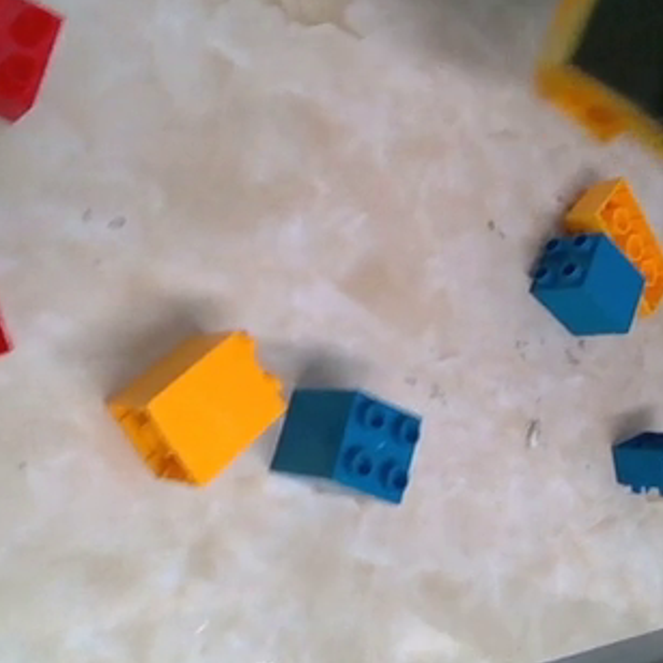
Would a gripper entering from the right border of the photo reach the orange brick at column 209, row 399 sooner than one entering from the left border?
Answer:
No.
If I exchange the positions of the orange brick at column 209, row 399 and the small blue brick at column 347, row 438, which way does the small blue brick at column 347, row 438 travel in this photo, right or left?
Answer:
Left.
